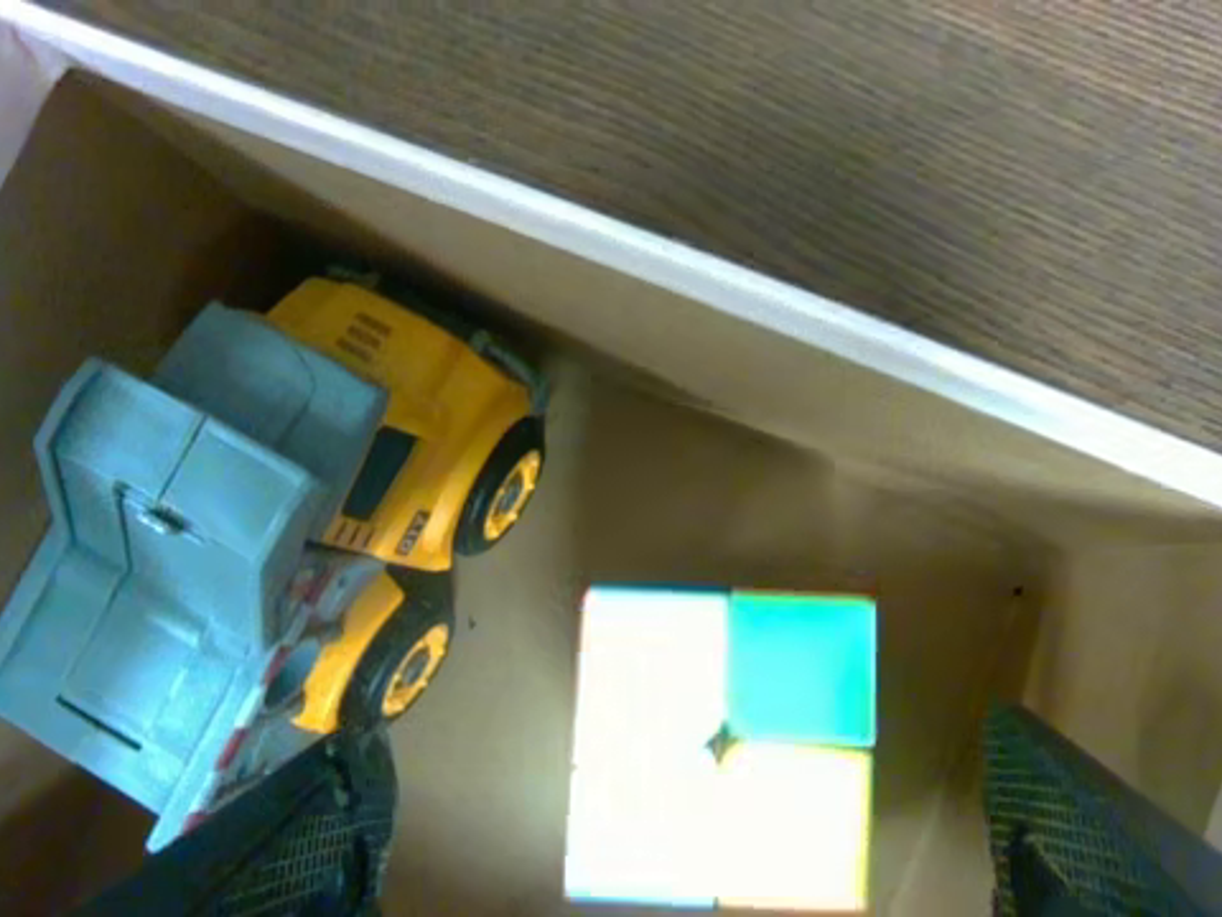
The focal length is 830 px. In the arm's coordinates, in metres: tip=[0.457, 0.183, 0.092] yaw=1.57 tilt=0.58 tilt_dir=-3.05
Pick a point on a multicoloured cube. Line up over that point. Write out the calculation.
Multicoloured cube: at (726, 686)
Going straight down, the gripper lands at: (681, 703)
Error right in the image ≈ 0.007 m
Error up in the image ≈ 0.002 m
Image right, in the arm's axes = (cos(yaw), sin(yaw)) = (cos(1.57), sin(1.57)) = (0.001, 1.000)
Image up, in the arm's axes = (-sin(yaw), cos(yaw)) = (-1.000, 0.001)
Move = error right * image right + error up * image up = 0.007 * (0.001, 1.000) + 0.002 * (-1.000, 0.001) = (-0.002, 0.007) m
Goal = tip + move = (0.457, 0.183) + (-0.002, 0.007) = (0.455, 0.190) m
Length of the move = sqrt((-0.002)^2 + 0.007^2) = 0.007 m
Lined up before moving (within 0.02 m)? 0.007 < 0.02, so yes
